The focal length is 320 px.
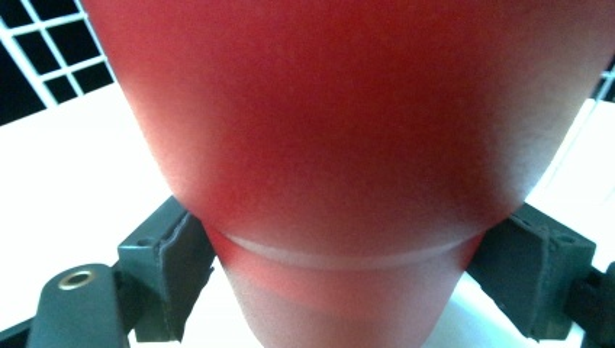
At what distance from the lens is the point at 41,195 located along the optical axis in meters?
0.24

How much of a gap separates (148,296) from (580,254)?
9.0 cm

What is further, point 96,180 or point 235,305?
point 96,180

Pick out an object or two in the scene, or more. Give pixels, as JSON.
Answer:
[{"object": "red cup", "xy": [327, 131]}]

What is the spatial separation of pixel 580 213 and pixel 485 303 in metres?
0.10

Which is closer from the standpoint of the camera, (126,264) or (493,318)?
(126,264)

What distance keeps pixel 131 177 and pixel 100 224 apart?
49 mm

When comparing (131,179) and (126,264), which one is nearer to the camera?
(126,264)

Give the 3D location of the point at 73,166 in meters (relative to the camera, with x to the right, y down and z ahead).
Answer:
(-0.200, -0.007, 0.267)

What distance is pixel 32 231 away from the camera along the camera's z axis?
21.3cm

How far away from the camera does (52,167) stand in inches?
10.54

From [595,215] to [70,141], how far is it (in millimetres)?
418

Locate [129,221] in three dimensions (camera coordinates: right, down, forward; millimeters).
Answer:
(-121, 32, 214)

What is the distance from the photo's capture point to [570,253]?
0.06 meters

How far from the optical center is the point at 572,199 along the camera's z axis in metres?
0.20

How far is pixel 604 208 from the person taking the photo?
193 millimetres

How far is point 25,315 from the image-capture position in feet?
0.55

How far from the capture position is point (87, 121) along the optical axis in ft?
1.08
